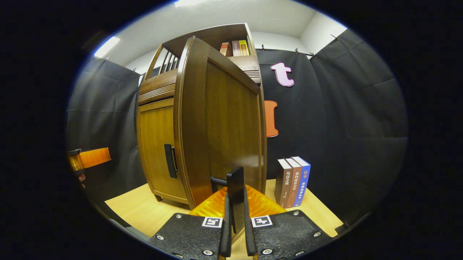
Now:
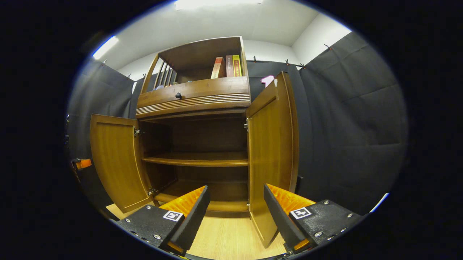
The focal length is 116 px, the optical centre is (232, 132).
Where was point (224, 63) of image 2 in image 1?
[230, 47]
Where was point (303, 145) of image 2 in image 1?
[317, 136]
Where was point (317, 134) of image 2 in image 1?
[331, 124]
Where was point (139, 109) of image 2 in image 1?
[141, 96]
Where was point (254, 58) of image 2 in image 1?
[262, 47]
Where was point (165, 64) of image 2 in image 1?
[170, 54]
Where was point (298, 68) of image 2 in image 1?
[308, 57]
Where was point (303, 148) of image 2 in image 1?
[318, 140]
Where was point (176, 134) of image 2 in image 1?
hidden
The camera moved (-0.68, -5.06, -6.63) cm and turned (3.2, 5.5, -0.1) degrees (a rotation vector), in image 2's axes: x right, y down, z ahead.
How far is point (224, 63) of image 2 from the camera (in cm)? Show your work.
Same point in image 1: (230, 47)
Lens distortion: too large to triangulate
Depth by eye ≈ 66.2 cm
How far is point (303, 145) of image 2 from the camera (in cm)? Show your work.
Same point in image 1: (317, 136)
Lens distortion: too large to triangulate
Depth by eye ≈ 94.5 cm
